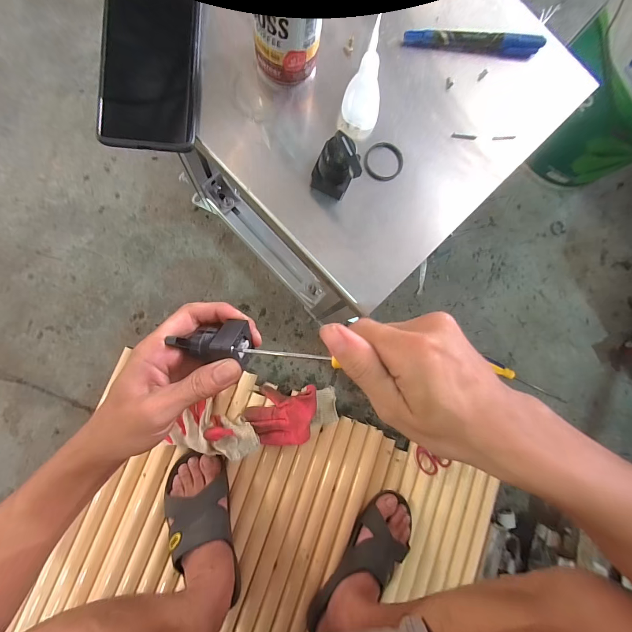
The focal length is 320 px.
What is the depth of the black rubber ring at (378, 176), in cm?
28.2
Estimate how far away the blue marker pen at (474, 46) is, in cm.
29.7
